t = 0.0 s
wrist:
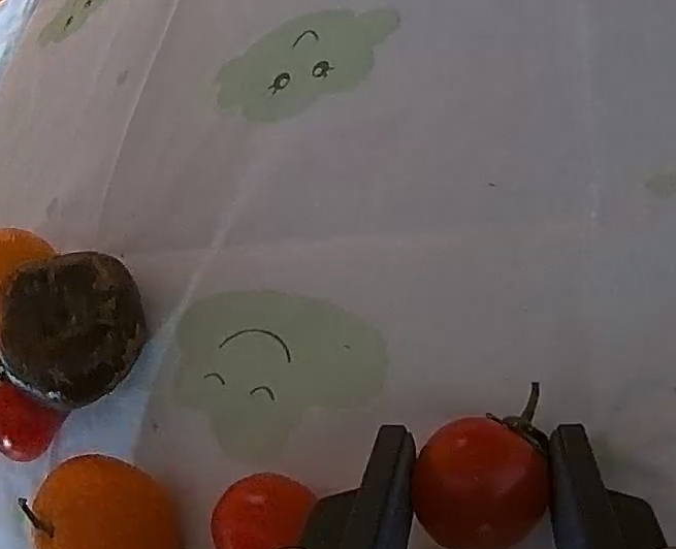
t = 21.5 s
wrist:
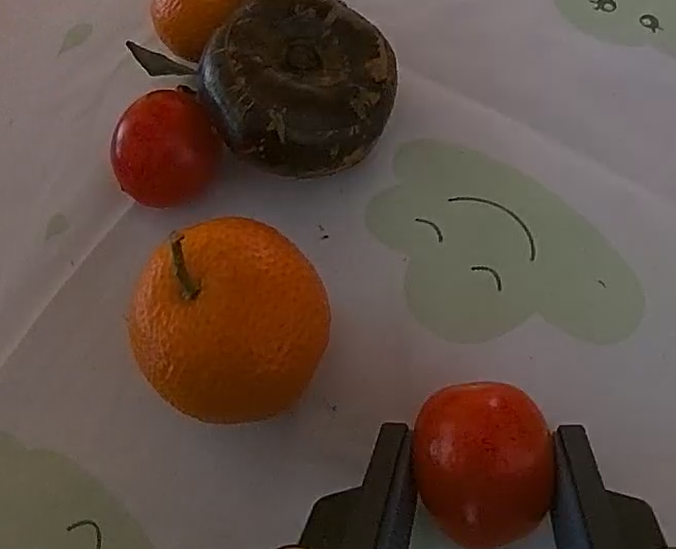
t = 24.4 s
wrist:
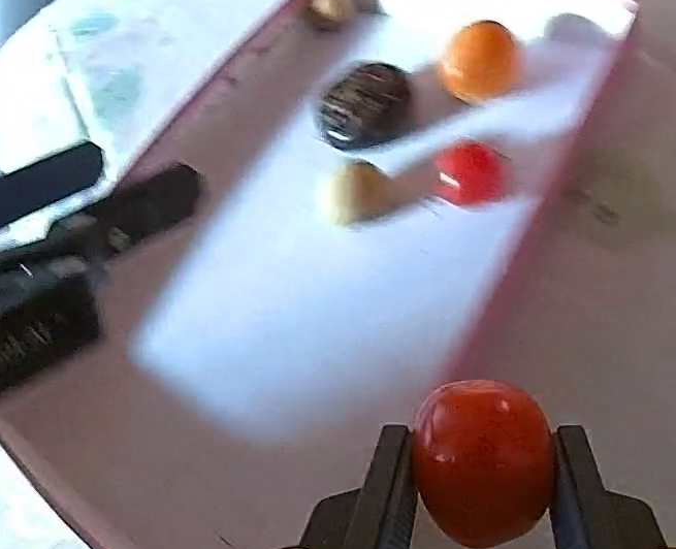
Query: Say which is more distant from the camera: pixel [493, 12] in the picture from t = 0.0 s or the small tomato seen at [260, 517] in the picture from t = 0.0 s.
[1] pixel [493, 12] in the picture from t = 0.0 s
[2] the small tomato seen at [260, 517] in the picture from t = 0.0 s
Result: [1] pixel [493, 12] in the picture from t = 0.0 s
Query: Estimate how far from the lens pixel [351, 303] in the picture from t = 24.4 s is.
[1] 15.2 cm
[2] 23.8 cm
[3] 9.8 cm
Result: [2] 23.8 cm
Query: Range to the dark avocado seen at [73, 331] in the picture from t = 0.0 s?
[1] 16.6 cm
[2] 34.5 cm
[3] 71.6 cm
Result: [1] 16.6 cm
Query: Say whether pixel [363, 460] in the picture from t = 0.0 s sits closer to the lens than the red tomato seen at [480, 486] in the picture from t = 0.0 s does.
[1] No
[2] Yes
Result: [1] No
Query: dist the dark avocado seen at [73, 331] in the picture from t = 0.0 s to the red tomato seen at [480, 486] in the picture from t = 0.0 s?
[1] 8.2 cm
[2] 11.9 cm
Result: [2] 11.9 cm
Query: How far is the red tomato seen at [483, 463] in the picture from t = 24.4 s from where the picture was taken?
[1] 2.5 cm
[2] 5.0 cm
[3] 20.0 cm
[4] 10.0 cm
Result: [4] 10.0 cm
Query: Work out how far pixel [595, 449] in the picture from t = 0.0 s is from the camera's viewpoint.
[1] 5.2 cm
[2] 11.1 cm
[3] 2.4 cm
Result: [2] 11.1 cm
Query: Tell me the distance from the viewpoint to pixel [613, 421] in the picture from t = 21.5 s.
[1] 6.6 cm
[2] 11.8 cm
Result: [2] 11.8 cm
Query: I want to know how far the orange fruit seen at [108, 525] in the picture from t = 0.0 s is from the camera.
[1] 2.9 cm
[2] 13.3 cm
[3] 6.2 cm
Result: [2] 13.3 cm
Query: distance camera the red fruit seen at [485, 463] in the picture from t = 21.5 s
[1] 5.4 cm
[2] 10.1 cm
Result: [2] 10.1 cm
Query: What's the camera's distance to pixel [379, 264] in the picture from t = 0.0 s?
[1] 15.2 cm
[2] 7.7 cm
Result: [1] 15.2 cm
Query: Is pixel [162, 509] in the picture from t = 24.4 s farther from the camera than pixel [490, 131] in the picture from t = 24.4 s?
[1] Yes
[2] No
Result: [2] No
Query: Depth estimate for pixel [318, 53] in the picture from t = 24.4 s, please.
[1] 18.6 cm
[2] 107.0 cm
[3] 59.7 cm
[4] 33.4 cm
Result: [4] 33.4 cm
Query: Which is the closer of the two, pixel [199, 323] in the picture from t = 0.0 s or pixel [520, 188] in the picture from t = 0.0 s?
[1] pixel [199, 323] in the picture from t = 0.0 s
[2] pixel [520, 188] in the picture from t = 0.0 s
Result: [2] pixel [520, 188] in the picture from t = 0.0 s
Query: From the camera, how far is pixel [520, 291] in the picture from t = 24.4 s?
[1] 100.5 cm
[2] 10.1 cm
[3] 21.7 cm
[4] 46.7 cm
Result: [3] 21.7 cm
